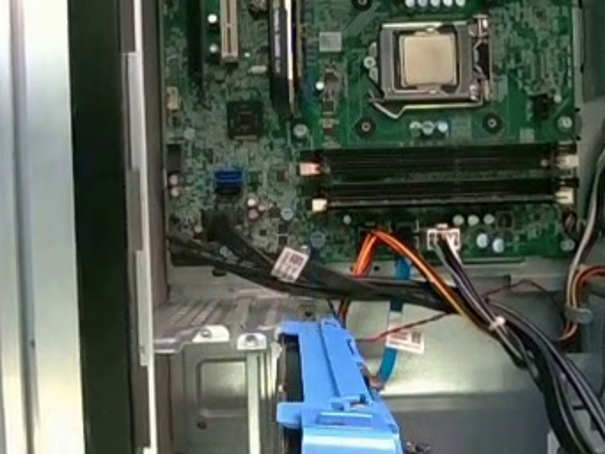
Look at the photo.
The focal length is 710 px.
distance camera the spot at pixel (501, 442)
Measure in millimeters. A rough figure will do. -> 442mm
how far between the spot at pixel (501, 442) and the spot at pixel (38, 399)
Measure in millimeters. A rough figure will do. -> 292mm
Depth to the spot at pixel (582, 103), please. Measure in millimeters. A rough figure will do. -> 429mm
